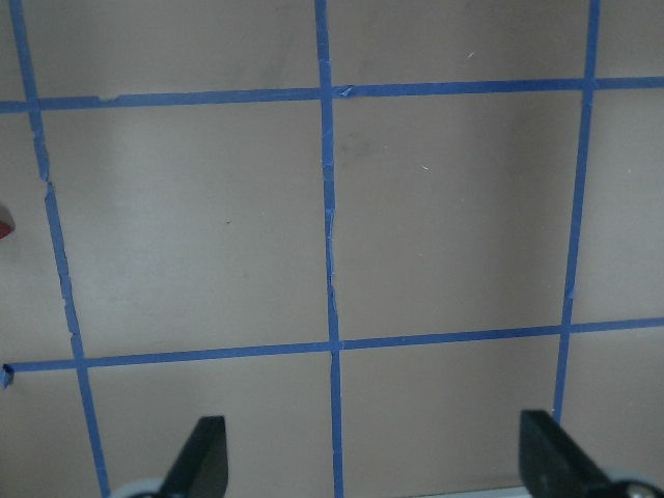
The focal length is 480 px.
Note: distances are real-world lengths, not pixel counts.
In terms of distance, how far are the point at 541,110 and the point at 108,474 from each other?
1.801ft

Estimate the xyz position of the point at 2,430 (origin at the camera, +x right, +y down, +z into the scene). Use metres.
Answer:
(-0.323, 0.175, 0.468)

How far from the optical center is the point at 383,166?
0.431 metres

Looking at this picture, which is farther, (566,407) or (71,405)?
(566,407)

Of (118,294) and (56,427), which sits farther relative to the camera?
(56,427)

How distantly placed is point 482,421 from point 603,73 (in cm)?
35.8

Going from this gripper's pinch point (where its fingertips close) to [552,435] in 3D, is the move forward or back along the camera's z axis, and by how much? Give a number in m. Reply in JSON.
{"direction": "back", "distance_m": 0.033}

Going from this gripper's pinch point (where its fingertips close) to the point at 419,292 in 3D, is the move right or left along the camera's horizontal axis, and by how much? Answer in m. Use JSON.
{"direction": "right", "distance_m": 0.071}

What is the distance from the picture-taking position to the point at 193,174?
0.419 meters

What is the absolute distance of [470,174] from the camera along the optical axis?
0.439 metres

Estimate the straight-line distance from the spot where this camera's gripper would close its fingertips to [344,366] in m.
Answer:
0.324

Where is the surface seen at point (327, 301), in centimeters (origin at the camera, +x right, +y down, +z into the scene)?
(-0.6, 4.8, 46.0)

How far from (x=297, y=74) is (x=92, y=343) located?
1.017 feet

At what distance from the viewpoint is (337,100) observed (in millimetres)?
412

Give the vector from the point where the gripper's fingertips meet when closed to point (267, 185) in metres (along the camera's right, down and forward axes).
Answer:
(-0.071, -0.116, 0.266)

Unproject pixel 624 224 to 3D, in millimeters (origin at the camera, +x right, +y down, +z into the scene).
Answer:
(281, -25, 464)

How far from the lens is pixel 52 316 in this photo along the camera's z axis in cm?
44.1

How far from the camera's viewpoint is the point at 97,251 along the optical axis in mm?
429

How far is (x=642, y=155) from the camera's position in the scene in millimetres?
447

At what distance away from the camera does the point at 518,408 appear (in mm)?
509

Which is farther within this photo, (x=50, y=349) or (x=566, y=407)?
(x=566, y=407)

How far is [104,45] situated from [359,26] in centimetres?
20.7

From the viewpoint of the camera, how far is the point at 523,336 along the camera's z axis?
1.599ft

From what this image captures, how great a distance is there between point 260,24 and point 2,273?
31.4 centimetres

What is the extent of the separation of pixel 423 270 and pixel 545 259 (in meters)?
0.120

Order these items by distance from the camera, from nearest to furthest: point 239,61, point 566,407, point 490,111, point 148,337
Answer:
point 239,61
point 490,111
point 148,337
point 566,407

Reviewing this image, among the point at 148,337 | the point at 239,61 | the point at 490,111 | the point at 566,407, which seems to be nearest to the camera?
the point at 239,61
